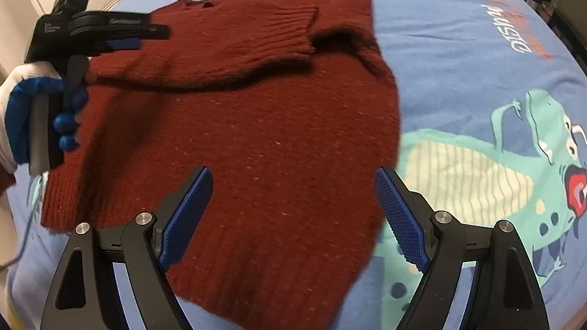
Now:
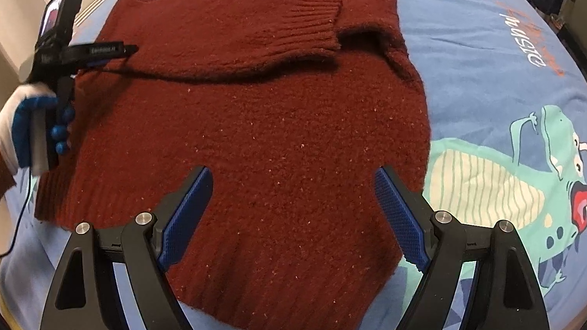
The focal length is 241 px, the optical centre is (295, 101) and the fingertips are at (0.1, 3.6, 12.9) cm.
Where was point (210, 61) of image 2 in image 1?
[195, 70]
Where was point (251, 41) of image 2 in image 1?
[232, 51]
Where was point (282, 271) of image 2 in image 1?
[260, 260]
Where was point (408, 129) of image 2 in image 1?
[377, 122]
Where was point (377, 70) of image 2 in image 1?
[349, 69]
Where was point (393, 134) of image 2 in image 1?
[363, 127]
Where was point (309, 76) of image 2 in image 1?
[285, 79]
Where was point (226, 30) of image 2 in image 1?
[211, 41]
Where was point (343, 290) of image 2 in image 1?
[316, 278]
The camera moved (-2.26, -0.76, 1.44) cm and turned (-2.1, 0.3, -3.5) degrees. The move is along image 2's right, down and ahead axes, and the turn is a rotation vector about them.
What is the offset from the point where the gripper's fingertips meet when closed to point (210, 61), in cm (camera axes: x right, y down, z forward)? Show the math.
Same point in image 1: (195, 70)
Lens distortion: too large to triangulate
Depth by eye ≈ 23.0 cm
Right of the camera ≈ -8.6 cm
Down from the camera ≈ -4.0 cm
Offset = (right, down, depth) − fingertips = (-8.6, -4.0, 23.0) − (0.1, 3.6, 12.9) = (-8.7, -7.6, 10.1) cm
Is that point where the fingertips would close? no
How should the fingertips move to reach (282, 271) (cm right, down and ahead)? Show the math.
Same point in image 1: (260, 260)
Lens distortion: too large to triangulate
Depth by eye ≈ 12.8 cm
Right of the camera ≈ -0.9 cm
Down from the camera ≈ 11.1 cm
Offset = (right, down, depth) − fingertips = (-0.9, 11.1, 12.8) − (0.1, 3.6, 12.9) = (-1.0, 7.5, -0.1) cm
Is that point where the fingertips would close? no
